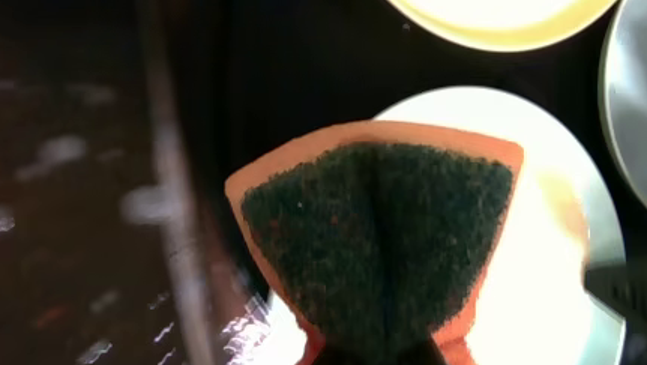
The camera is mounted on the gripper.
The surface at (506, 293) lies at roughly 23.5 cm from the camera.
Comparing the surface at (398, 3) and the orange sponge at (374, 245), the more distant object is the surface at (398, 3).
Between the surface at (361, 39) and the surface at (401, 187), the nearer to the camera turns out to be the surface at (401, 187).
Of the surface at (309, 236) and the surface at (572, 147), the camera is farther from the surface at (572, 147).
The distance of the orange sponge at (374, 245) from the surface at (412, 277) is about 0.9 cm.
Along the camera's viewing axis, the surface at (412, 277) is 8.6 cm out.
